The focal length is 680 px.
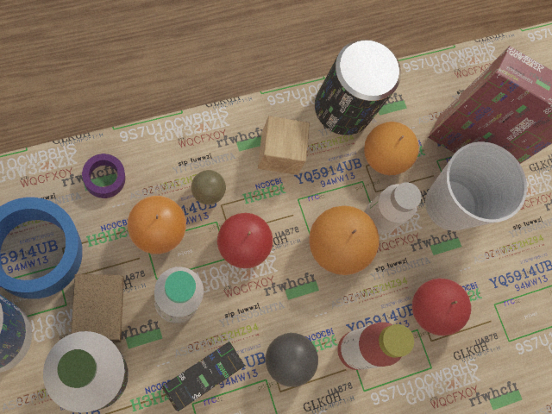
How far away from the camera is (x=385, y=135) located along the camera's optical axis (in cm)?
79.4

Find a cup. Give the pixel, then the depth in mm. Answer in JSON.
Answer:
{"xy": [477, 188], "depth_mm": 836}

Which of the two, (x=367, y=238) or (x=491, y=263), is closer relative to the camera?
(x=367, y=238)

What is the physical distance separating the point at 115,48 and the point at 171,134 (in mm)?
977

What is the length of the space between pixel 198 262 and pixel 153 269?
0.051m

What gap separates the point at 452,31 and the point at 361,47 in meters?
1.219

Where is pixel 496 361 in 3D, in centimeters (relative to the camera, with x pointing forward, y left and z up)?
(80.1, -25.3, -17.8)

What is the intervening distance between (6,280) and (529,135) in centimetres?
57.5

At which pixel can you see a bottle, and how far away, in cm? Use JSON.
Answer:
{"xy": [84, 373], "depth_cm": 53.6}

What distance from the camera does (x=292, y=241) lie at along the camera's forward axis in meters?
0.797

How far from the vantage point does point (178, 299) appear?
65.3cm

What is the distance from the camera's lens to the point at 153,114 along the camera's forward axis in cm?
166.2

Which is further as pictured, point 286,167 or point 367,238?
point 286,167

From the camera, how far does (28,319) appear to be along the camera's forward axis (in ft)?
2.345

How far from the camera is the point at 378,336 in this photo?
66.1 cm

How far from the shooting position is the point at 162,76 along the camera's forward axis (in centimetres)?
169.3

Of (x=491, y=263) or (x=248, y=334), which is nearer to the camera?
(x=248, y=334)

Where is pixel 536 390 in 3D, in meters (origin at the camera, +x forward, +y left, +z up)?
(0.800, -0.298, -0.210)

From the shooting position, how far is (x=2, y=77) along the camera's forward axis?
5.315 ft
